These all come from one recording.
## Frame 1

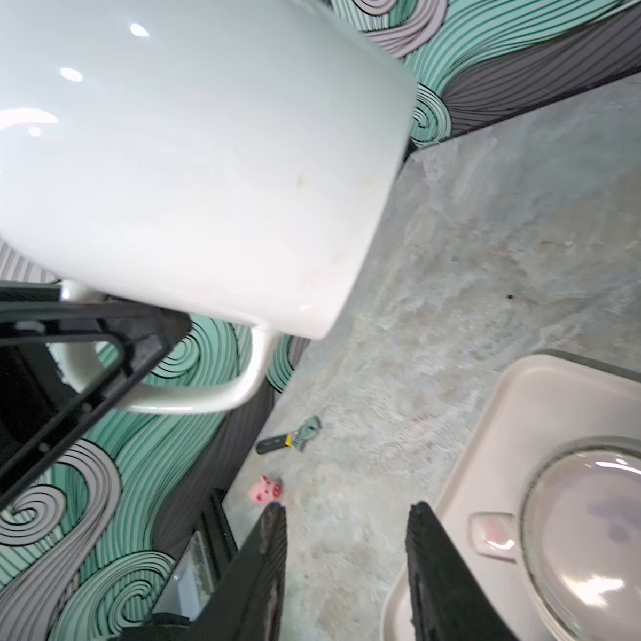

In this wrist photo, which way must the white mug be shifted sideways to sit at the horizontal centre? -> right
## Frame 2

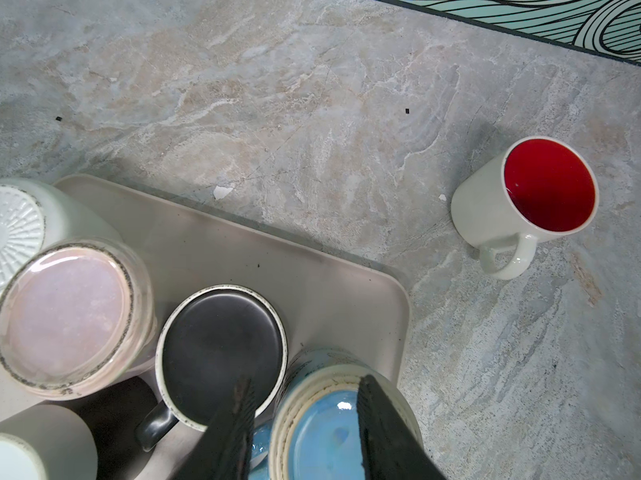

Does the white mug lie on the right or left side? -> right
